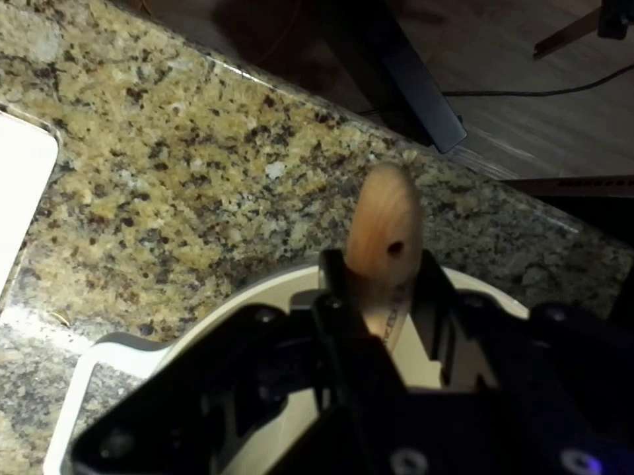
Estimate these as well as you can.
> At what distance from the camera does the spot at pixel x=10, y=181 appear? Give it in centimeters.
44.4 cm
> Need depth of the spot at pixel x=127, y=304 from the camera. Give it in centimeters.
31.9 cm
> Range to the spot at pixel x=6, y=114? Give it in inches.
11.9 in
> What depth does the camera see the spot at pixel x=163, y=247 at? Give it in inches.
12.5 in
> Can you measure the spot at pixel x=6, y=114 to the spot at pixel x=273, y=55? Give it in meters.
0.901 m
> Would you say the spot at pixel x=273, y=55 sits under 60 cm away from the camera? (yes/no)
no
